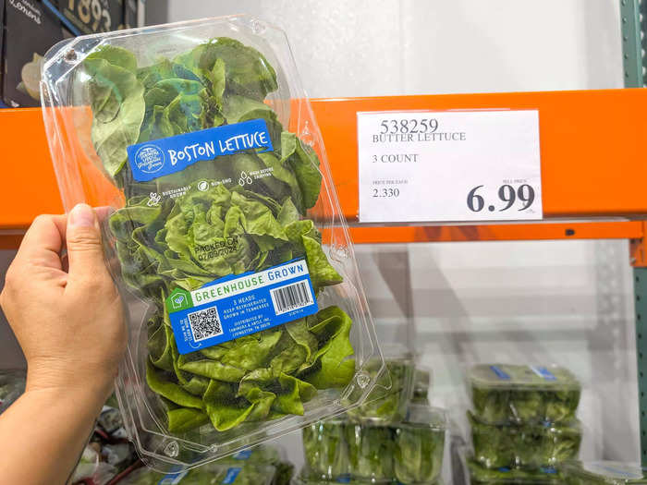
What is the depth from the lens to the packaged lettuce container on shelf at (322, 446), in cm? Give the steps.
Edges: (331, 419), (331, 480)
Real size across the line of sight ≈ 14.4 cm
Size in the image = 480 - 419 = 61 px
Focal length ≈ 470 px
Depth = focal length × real size / size in the image = 470 × 14.4 / 61 = 111.0 cm
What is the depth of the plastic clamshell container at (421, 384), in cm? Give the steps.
Edges: (422, 369), (420, 401)
Real size across the line of sight ≈ 8.9 cm
Size in the image = √((422 - 420)² + (401 - 369)²) = 32 px
Depth = focal length × real size / size in the image = 470 × 8.9 / 32 = 130.7 cm
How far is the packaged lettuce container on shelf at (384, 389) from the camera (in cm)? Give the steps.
Edges: (410, 354), (361, 420)
Real size across the line of sight ≈ 20.0 cm
Size in the image = √((410 - 361)² + (420 - 354)²) = 82 px
Depth = focal length × real size / size in the image = 470 × 20.0 / 82 = 114.6 cm
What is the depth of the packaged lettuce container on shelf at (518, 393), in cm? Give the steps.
Edges: (470, 393), (581, 393)
Real size across the line of sight ≈ 28.2 cm
Size in the image = 581 - 470 = 111 px
Depth = focal length × real size / size in the image = 470 × 28.2 / 111 = 119.4 cm
